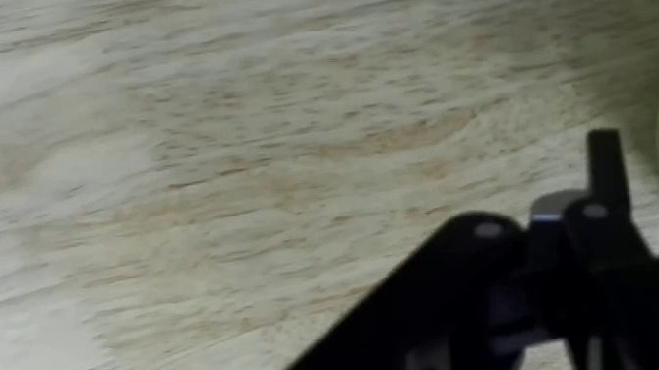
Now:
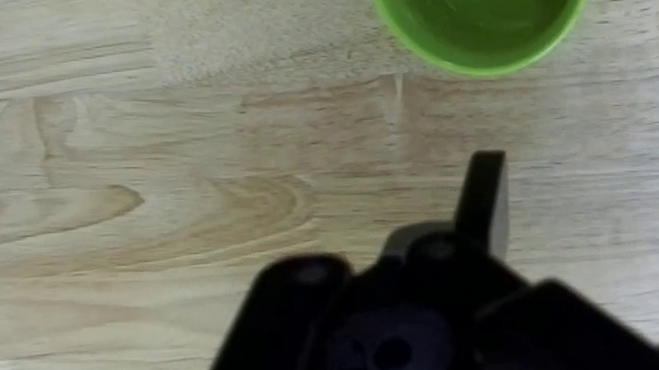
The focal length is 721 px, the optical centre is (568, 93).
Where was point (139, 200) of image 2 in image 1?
out of view
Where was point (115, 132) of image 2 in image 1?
out of view
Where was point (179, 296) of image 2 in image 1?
out of view
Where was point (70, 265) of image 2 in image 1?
out of view
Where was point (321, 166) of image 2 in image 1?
out of view
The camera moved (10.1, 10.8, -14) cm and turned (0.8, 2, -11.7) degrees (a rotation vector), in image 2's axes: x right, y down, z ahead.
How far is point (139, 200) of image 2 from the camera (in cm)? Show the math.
Match in image 1: out of view, so can't triangulate
Estimated depth ~ 39.3 cm
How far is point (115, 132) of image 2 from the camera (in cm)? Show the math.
Match in image 1: out of view, so can't triangulate
Estimated depth ~ 38.5 cm
